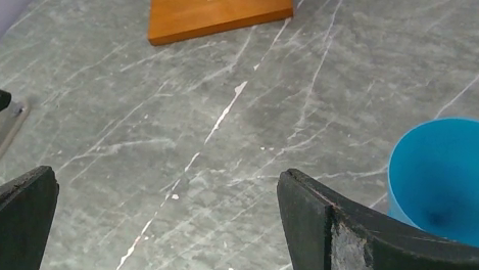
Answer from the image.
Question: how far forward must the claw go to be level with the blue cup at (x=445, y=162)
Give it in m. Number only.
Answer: 0.089

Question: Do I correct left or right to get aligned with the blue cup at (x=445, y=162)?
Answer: right

